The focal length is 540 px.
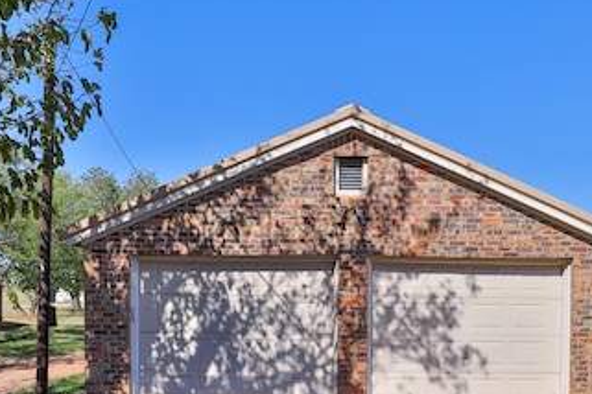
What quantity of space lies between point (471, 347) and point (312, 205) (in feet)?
10.7

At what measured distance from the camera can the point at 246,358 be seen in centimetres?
813

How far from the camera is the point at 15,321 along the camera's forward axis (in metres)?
27.2

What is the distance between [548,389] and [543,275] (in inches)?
69.5

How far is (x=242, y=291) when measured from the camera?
8283mm

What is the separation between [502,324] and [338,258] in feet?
8.93

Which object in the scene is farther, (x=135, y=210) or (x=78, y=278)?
(x=78, y=278)

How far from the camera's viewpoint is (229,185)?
832cm

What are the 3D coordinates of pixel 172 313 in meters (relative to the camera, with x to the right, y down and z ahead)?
(-1.82, 1.79, 8.28)

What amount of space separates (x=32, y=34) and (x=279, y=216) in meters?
4.07

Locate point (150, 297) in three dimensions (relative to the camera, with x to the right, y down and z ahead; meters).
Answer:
(-2.14, 1.54, 8.32)

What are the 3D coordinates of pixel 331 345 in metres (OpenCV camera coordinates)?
(0.54, 2.27, 8.04)

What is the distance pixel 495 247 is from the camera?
7808 millimetres

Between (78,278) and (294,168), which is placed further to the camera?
(78,278)

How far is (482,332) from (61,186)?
1634 centimetres

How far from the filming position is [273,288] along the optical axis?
828 centimetres

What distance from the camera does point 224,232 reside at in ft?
27.0

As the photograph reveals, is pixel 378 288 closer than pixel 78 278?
Yes

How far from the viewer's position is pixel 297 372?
8.04 meters

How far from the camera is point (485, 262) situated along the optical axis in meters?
7.91

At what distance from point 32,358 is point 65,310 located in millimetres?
26666
